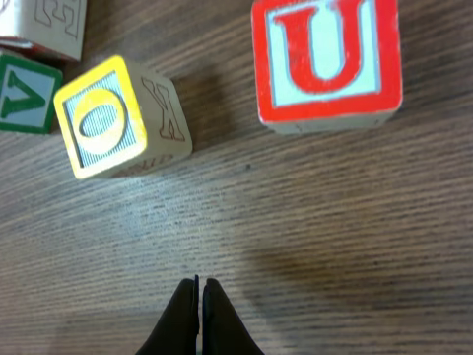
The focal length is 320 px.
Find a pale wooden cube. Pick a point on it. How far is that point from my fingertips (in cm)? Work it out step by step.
Where the fingertips would meet: pixel (199, 294), depth ≈ 9.5 cm
Pale wooden cube: pixel (120, 114), depth ≈ 9.3 cm
Ahead = object depth - fingertip depth = 9.3 - 9.5 = -0.2 cm
Right of the fingertips ≈ -2.3 cm
Down from the fingertips ≈ -5.3 cm
Straight-line distance = √(ahead² + right² + down²) = √((-0.2)² + (-2.3)² + (-5.3)²) = 5.8 cm
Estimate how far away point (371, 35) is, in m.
0.066
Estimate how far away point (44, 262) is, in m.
0.150
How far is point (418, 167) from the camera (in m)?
0.090
